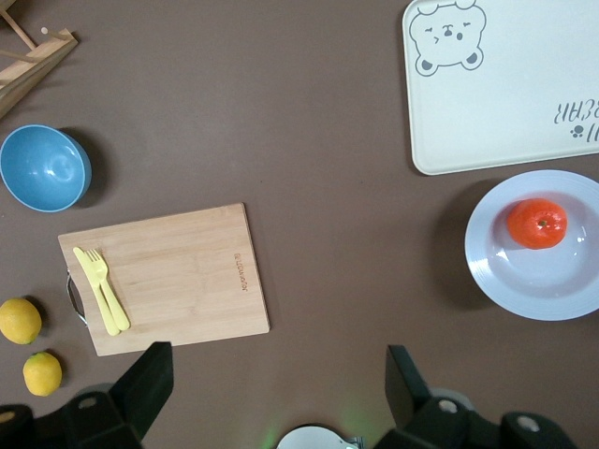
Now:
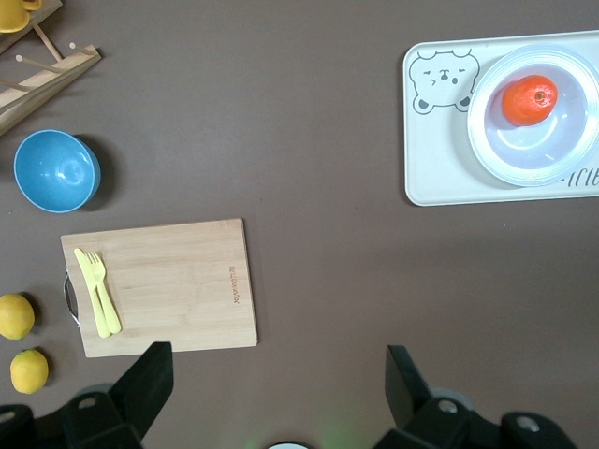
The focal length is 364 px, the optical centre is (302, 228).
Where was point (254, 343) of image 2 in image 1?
[266, 330]
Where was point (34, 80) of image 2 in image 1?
[9, 73]
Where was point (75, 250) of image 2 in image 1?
[74, 249]
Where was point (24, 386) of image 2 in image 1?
[39, 389]
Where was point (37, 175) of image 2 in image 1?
[26, 174]
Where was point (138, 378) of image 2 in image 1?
on the gripper
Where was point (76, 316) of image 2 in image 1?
[83, 316]
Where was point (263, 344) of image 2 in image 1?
[275, 330]
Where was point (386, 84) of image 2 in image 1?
[385, 46]
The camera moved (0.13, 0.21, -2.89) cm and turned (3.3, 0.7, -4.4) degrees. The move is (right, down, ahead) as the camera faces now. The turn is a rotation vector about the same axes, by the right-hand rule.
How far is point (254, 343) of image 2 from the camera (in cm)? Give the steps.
Match in image 1: (266, 330)
Lens distortion: small
Corrected for the turn = (266, 330) rotated by (-3.3, -0.7, 4.4) degrees = (252, 350)
Shift in y = 350 - 343 = 7 px, too small to triangulate
Depth by eye ≈ 67.2 cm
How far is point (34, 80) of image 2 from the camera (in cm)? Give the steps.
Match in image 1: (9, 73)
Lens distortion: small
Corrected for the turn = (9, 73) rotated by (-3.3, -0.7, 4.4) degrees = (21, 74)
Shift in x = 21 - 34 = -13 px
Pixels from centre = 21 - 302 = -281 px
Depth = (focal length · move right - pixels from centre · move ahead) / shift = (364 · 0.13 - (-281) · (-2.89)) / (-13) = (47.32 - 812.09) / (-13) = -764.77 / (-13) = 58.8 cm
